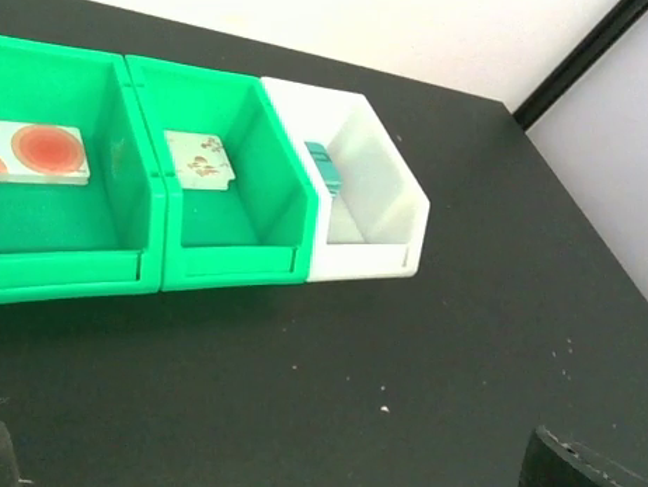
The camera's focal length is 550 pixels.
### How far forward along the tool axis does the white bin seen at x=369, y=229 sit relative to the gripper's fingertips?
416 mm

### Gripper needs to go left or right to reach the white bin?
right

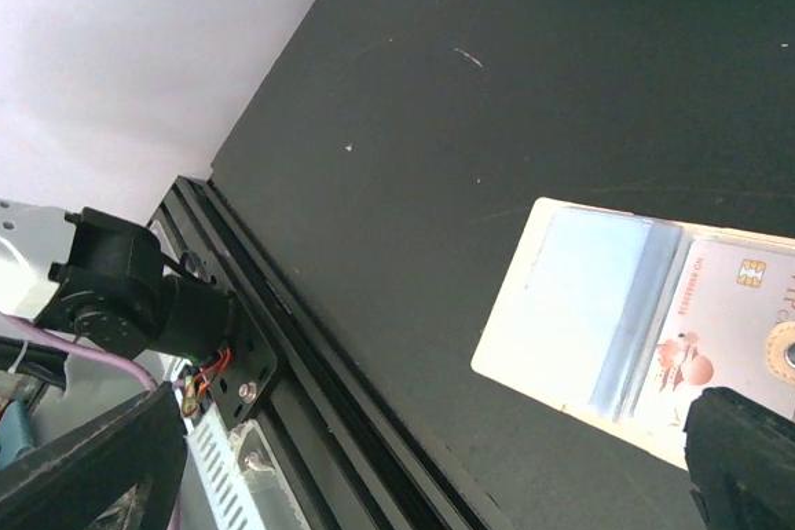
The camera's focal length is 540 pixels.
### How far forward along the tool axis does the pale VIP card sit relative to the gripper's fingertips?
122 mm

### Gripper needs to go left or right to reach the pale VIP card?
right

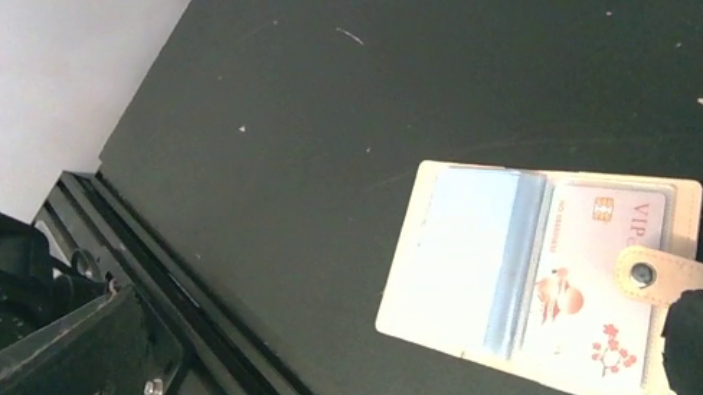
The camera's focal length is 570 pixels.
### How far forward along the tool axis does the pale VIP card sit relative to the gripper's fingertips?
117 mm

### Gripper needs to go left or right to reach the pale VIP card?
right

